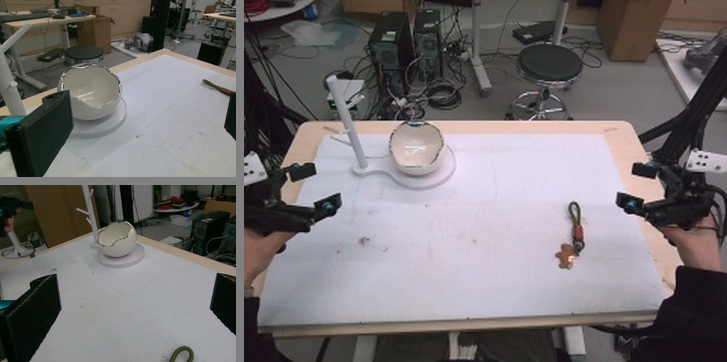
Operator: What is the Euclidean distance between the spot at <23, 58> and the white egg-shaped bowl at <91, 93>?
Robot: 231.5 centimetres.
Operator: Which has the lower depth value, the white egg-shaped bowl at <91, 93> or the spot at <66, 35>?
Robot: The white egg-shaped bowl at <91, 93>.
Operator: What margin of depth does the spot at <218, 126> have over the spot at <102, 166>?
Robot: 8.0 centimetres.
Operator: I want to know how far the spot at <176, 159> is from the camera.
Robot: 29.5 centimetres.
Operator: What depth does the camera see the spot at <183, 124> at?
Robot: 36.9 centimetres.
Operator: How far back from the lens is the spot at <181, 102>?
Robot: 44.4 centimetres.
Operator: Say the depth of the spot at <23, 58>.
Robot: 231.3 centimetres.
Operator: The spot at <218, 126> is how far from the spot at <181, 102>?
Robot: 11.2 centimetres.
